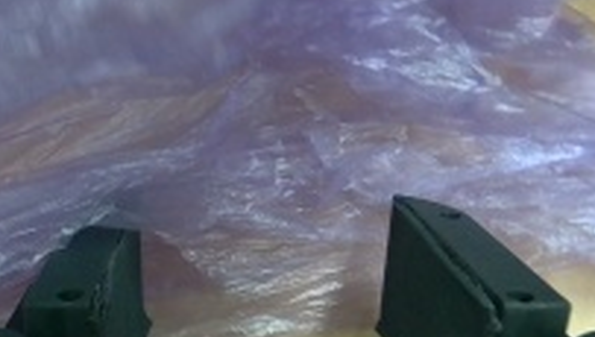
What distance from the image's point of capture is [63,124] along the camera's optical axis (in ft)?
0.406

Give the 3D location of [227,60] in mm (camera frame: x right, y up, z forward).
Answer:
(-15, 22, 136)

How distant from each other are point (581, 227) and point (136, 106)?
0.279ft

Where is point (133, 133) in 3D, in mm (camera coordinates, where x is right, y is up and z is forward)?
(-31, 7, 120)

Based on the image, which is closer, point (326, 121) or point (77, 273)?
point (77, 273)

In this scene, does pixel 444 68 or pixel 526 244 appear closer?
pixel 526 244

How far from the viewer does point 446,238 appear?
3.49 inches

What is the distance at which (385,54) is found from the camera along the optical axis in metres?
0.137

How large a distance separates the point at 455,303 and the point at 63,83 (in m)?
0.091

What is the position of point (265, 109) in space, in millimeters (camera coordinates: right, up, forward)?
(-7, 11, 126)

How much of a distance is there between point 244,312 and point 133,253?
0.066 ft

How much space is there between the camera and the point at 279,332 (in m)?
0.097

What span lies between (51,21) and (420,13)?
3.22 inches

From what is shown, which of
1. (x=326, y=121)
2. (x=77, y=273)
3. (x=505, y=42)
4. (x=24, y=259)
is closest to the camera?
(x=77, y=273)

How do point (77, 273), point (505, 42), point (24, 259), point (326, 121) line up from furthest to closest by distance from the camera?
1. point (505, 42)
2. point (326, 121)
3. point (24, 259)
4. point (77, 273)

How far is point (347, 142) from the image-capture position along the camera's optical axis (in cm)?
12.2

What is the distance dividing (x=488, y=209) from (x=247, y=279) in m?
0.045

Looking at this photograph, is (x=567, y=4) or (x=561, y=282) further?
(x=567, y=4)

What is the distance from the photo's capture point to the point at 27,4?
141 millimetres

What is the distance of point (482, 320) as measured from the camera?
0.075 meters

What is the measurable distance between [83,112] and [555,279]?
0.092 m

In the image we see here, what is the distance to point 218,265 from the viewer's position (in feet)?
0.336

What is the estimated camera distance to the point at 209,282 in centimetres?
10.1
